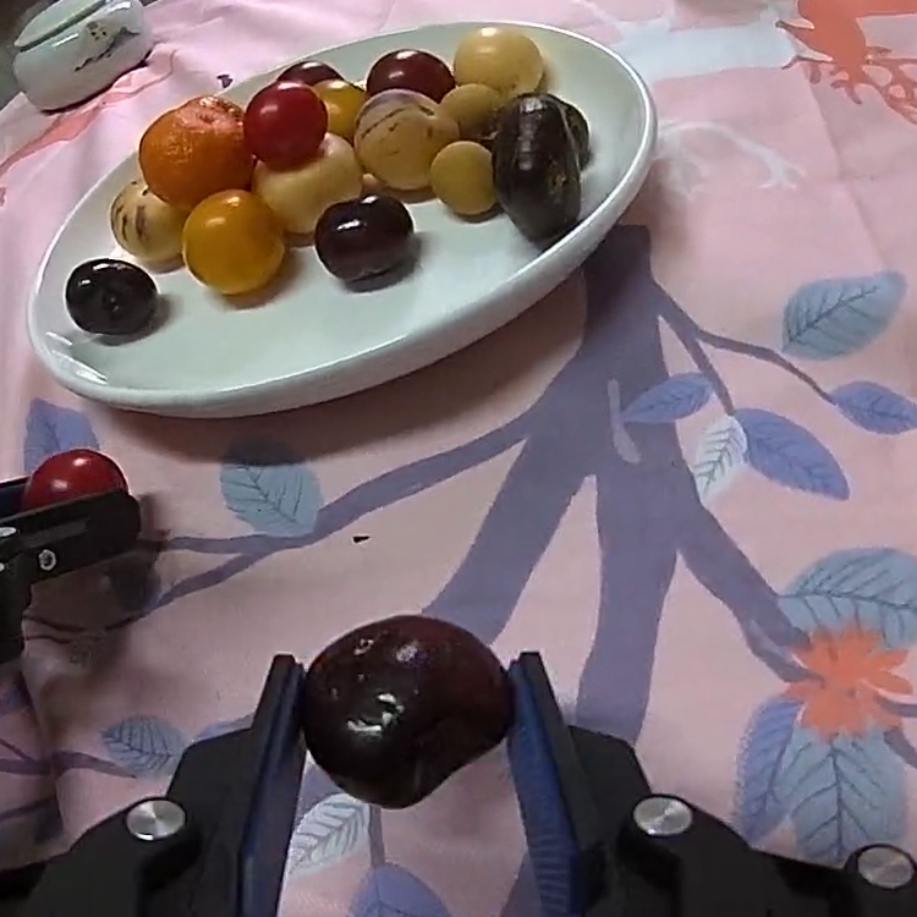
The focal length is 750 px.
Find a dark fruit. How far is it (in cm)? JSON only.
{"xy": [405, 701], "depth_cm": 10.9}
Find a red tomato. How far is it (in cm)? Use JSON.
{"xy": [283, 121], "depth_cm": 24.8}
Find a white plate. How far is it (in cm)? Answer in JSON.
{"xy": [309, 336], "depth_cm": 24.6}
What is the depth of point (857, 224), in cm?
20.6
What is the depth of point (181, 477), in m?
0.231
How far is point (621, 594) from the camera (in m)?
0.168
